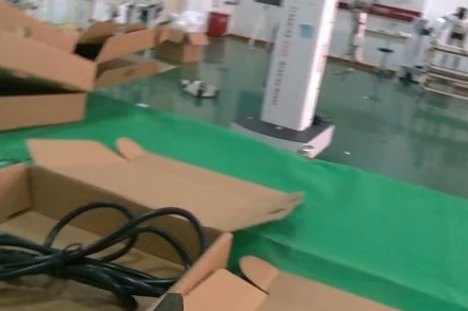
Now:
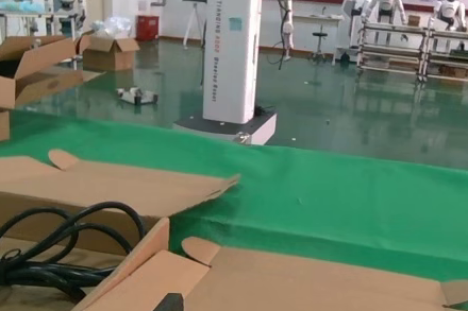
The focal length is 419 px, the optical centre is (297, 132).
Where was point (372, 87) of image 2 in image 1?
[433, 110]
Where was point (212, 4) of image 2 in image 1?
[286, 9]
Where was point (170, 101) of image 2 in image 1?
[230, 98]
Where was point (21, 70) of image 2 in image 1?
[104, 55]
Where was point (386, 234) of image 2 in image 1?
[459, 285]
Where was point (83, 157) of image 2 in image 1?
[148, 149]
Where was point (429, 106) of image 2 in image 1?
out of view
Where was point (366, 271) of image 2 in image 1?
out of view
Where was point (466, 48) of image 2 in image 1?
out of view
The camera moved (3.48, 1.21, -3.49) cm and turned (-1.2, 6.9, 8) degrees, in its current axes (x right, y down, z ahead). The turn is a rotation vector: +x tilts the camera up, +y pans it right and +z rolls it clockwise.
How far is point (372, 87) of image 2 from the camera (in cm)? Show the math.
Same point in image 1: (433, 110)
Lens distortion: small
With the camera's turn undone = (433, 110) rotated by (1.2, -6.9, -8) degrees = (375, 87)
Disparity in x = 375 - 372 = 3 px, too small to triangulate
Depth by eye: about 554.5 cm
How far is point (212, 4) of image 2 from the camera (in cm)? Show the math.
Same point in image 1: (286, 9)
Lens distortion: small
With the camera's turn undone = (286, 9) rotated by (1.2, -6.9, -8) degrees = (217, 4)
Disparity in x = 217 - 212 = 5 px, too small to triangulate
Depth by eye: about 245.1 cm
